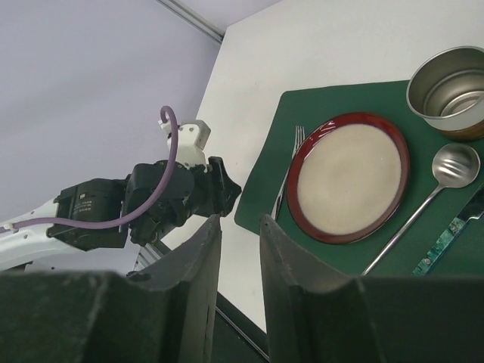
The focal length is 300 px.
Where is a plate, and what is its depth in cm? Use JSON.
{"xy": [350, 169], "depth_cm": 43.6}
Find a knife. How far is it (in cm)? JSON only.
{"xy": [473, 211], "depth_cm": 31.5}
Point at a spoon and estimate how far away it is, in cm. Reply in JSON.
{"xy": [456, 164], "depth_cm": 32.2}
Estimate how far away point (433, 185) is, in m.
0.352
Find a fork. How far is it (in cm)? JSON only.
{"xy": [299, 136], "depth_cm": 54.6}
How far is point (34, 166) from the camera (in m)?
0.768
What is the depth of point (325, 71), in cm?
54.9
